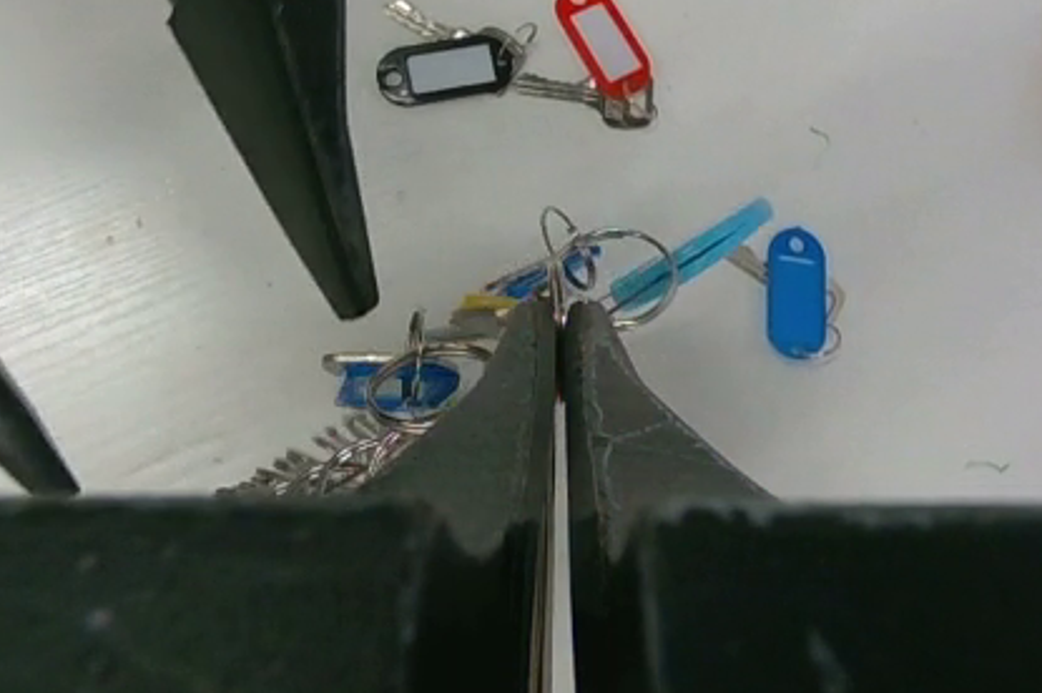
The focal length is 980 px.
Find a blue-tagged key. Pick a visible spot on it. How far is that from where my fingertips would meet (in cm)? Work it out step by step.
Where the fingertips would meet: at (564, 320), depth ~ 14.9 cm
Blue-tagged key: at (797, 267), depth ~ 35.2 cm
Ahead = object depth - fingertip depth = 35.2 - 14.9 = 20.3 cm
Right of the fingertips ~ 8.1 cm
Down from the fingertips ~ 0.4 cm
Distance = sqrt(ahead**2 + right**2 + down**2) = sqrt(20.3**2 + 8.1**2 + 0.4**2) = 21.9 cm
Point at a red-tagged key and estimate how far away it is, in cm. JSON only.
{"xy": [591, 18], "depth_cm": 36.3}
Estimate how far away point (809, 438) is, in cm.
34.3
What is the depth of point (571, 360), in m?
0.118
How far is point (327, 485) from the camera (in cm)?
30.4
